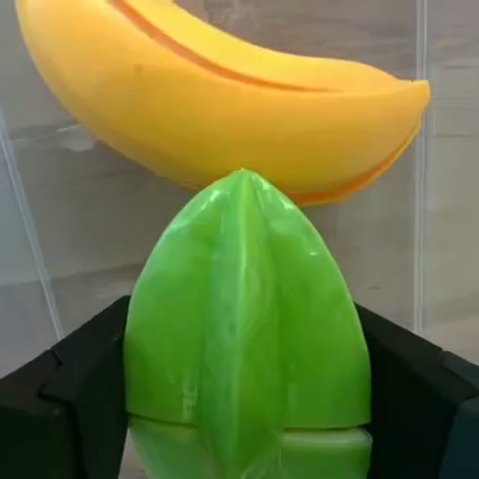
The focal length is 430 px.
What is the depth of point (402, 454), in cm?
7.2
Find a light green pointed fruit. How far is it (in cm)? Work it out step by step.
Position in the image: (246, 361)
Edges: (128, 324), (359, 324)
Size in the image = 359 - 128 = 231 px
True size ≈ 4.3 cm
Distance from the camera = focal length × true size / size in the image = 430 × 4.3 / 231 = 8.0 cm
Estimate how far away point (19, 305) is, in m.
0.13
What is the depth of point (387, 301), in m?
0.14
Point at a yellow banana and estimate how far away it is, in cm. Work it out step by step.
Position in the image: (212, 105)
Edges: (27, 45), (392, 161)
Size in the image = √((392 - 27)² + (161 - 45)²) = 383 px
True size ≈ 8.5 cm
Distance from the camera = focal length × true size / size in the image = 430 × 8.5 / 383 = 9.5 cm
